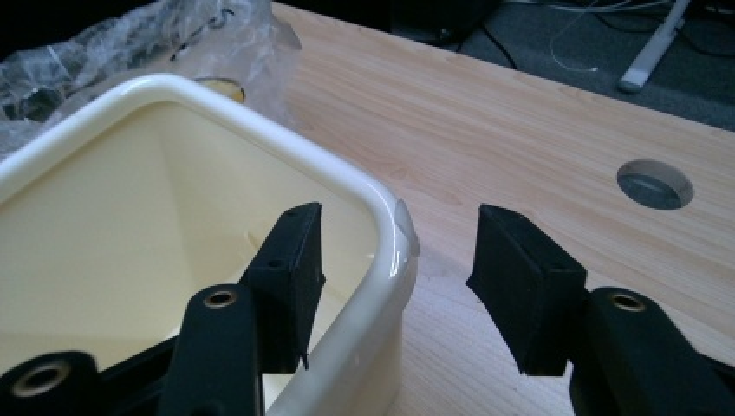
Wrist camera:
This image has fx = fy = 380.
Of the spot at pixel x=477, y=139 and the spot at pixel x=546, y=368, the shallower in depth is the spot at pixel x=546, y=368.
The spot at pixel x=477, y=139 and the spot at pixel x=241, y=297 sit about 302 millimeters from each other.
distance from the spot at pixel x=630, y=28 to the spot at pixel x=423, y=383 is roughly 1788 millimeters
The spot at pixel x=200, y=111 lies at roughly 161 millimeters from the camera.
Seen from the camera, the spot at pixel x=241, y=297 lies at a depth of 66 millimeters.
Comparing the spot at pixel x=196, y=208 and the spot at pixel x=630, y=28, the smaller distance from the camera belongs to the spot at pixel x=196, y=208.
